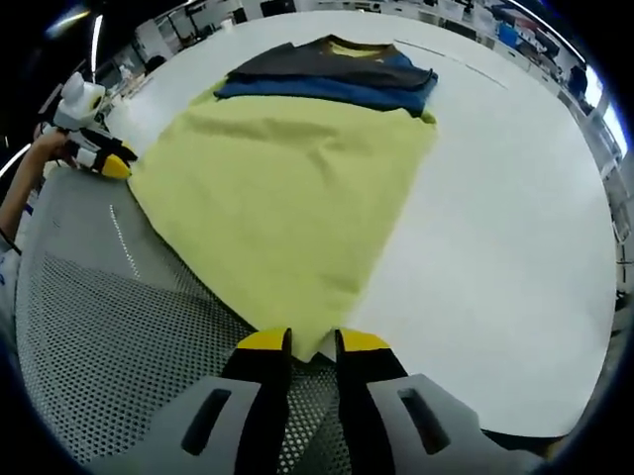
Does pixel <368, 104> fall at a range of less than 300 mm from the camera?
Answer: Yes.
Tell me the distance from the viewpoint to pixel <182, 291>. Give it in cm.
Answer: 15.3 cm, roughly.
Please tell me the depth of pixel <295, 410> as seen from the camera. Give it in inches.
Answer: Depth: 4.2 in.
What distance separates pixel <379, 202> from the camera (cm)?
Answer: Close to 14.7 cm.
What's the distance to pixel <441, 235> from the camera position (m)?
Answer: It's roughly 0.134 m from the lens.
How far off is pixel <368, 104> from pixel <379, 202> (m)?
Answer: Around 0.129 m, point to point.
